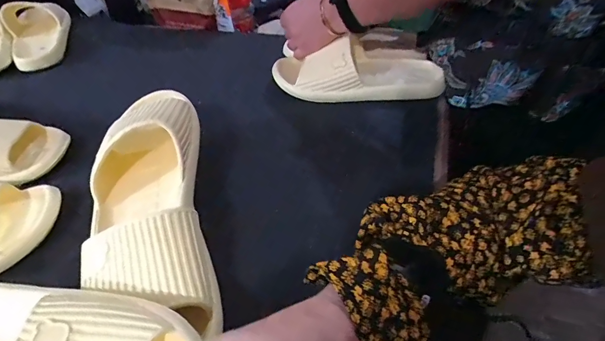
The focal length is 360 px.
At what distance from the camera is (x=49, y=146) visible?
0.476 metres

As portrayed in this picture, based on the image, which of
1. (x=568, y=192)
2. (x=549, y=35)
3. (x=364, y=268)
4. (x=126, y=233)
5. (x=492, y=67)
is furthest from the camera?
(x=492, y=67)

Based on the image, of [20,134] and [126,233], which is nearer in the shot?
[126,233]

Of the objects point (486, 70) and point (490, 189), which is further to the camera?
point (486, 70)

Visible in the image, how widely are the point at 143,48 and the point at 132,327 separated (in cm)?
74.3

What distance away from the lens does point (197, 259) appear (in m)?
0.298

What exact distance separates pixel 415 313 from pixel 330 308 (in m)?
0.061

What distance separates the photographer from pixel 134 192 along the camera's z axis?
0.362m

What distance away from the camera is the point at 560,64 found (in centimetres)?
39.1

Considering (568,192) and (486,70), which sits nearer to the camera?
(568,192)

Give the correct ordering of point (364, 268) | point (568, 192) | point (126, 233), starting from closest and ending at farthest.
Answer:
1. point (364, 268)
2. point (568, 192)
3. point (126, 233)

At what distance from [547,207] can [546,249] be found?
31 mm

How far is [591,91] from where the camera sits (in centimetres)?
40.2

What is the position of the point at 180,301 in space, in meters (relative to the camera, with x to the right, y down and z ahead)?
(-0.092, 0.098, 0.271)

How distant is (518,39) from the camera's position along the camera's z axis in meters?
0.422

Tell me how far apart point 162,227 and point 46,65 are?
24.24 inches

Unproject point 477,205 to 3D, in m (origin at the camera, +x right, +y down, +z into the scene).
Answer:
(0.144, 0.028, 0.294)

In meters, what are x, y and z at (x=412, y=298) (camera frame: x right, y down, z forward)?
(0.072, 0.084, 0.236)

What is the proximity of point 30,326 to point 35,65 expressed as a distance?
2.136 feet

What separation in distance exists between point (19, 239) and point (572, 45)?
0.600 m

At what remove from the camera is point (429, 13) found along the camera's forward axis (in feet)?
1.746

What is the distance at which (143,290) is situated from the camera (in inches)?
10.76

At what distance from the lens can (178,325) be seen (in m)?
0.240
